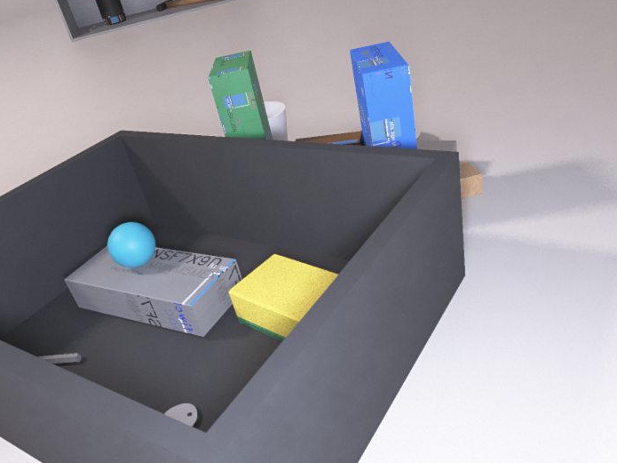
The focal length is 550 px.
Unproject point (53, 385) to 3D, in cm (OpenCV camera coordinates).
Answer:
(-13.3, 8.0, 28.9)

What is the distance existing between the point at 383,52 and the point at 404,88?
0.183 ft

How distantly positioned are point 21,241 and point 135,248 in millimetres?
134

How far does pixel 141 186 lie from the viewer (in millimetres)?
657

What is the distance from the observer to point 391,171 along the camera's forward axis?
0.452 metres

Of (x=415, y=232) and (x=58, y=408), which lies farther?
(x=415, y=232)

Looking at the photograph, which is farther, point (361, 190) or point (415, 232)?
point (361, 190)

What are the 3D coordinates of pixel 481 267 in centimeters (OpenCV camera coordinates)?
(15.5, 3.3, 49.1)

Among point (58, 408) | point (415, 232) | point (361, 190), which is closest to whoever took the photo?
point (58, 408)

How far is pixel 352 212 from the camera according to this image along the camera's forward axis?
1.641ft

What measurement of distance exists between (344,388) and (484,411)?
11.0cm

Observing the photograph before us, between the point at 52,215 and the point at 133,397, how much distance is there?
9.26 inches

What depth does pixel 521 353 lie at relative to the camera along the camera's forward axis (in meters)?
0.399

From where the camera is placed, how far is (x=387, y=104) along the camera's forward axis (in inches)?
19.09

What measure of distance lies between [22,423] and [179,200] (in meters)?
0.316

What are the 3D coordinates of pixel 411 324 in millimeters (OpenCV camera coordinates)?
(74, 67, 394)

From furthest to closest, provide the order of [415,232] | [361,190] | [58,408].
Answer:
1. [361,190]
2. [415,232]
3. [58,408]

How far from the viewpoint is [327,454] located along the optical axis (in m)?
0.312

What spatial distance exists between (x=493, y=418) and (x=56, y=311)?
0.431 meters

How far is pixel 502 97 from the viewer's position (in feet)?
2.683

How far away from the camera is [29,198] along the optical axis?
0.548m

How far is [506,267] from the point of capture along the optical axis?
0.484 metres
